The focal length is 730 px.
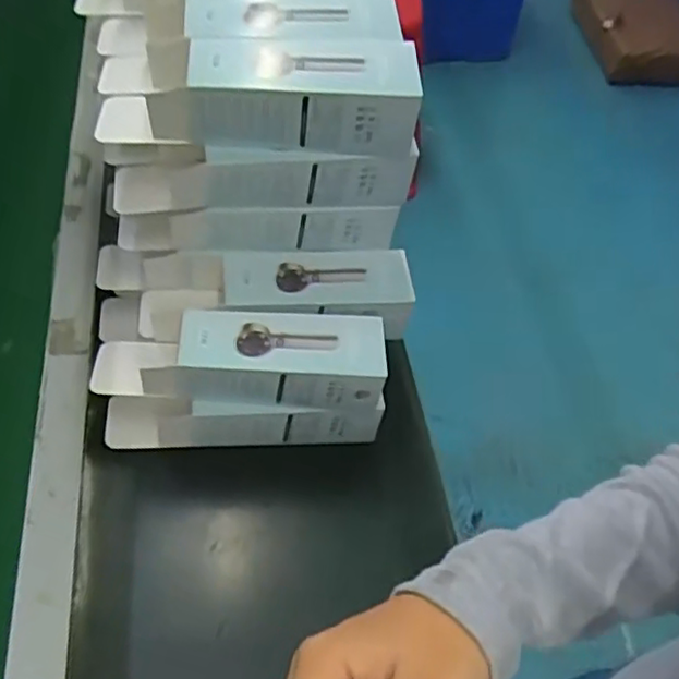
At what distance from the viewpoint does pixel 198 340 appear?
57.1 centimetres

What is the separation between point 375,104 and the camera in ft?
1.674

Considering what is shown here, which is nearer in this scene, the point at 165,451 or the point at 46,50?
the point at 165,451

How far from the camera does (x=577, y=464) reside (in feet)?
5.096

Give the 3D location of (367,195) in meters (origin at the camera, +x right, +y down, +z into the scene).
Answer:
(0.023, -0.118, 0.597)

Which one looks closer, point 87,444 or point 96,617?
point 96,617

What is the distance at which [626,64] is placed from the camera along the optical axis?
2543 mm

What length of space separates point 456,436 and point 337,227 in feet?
3.220

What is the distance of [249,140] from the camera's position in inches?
21.17

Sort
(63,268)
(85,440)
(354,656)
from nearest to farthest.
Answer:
(354,656) → (85,440) → (63,268)

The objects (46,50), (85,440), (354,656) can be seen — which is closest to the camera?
(354,656)

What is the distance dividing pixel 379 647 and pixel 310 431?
376 millimetres

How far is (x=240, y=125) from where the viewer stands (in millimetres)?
528

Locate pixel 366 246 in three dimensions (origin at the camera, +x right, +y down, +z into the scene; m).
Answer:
(0.024, -0.082, 0.649)

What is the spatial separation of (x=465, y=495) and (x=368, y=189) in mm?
1030

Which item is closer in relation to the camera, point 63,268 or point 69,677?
point 69,677

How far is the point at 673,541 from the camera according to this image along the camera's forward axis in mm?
331

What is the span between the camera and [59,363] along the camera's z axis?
675mm

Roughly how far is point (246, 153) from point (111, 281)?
201 millimetres

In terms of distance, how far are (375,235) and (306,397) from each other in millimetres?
158

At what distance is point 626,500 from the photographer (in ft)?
1.112

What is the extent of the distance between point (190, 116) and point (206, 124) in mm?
13

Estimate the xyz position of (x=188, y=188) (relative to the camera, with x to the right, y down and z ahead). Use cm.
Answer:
(-11.7, -11.7, 56.4)
